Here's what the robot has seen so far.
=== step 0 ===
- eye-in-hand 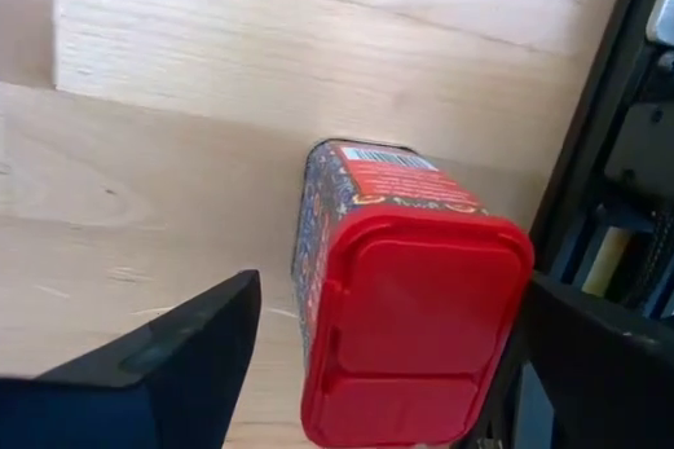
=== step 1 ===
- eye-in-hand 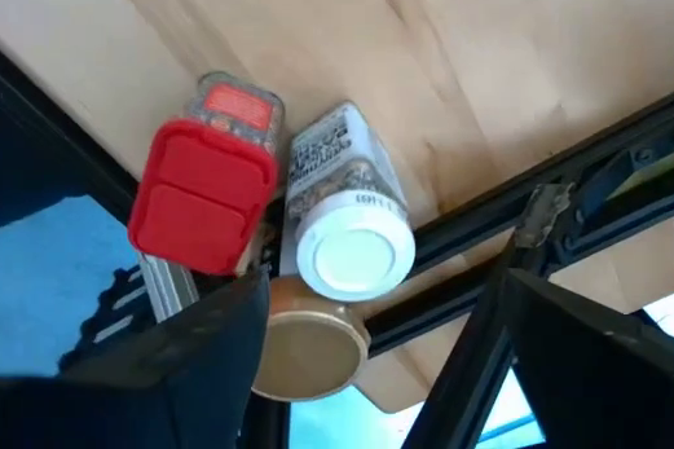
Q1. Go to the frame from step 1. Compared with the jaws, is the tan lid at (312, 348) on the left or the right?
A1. For the tan lid at (312, 348), it's left.

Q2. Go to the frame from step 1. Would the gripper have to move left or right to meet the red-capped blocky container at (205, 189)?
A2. Should be left.

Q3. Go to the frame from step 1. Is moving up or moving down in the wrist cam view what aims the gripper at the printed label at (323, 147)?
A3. Nudge it up.

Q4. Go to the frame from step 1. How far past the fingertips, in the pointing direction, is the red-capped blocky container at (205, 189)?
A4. 7.4 centimetres or so.

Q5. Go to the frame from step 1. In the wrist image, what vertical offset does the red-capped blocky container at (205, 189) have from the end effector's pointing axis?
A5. I'd say 0.5 centimetres up.

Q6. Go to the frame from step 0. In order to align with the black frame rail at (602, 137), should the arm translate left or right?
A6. For the black frame rail at (602, 137), it's right.

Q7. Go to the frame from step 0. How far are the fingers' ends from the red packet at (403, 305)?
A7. The red packet at (403, 305) is 1.7 centimetres away.

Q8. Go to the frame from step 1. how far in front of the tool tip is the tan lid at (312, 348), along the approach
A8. Roughly 6.4 centimetres ahead of the tips.

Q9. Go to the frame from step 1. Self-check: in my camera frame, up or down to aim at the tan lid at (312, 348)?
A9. It has to go down to point at the tan lid at (312, 348).

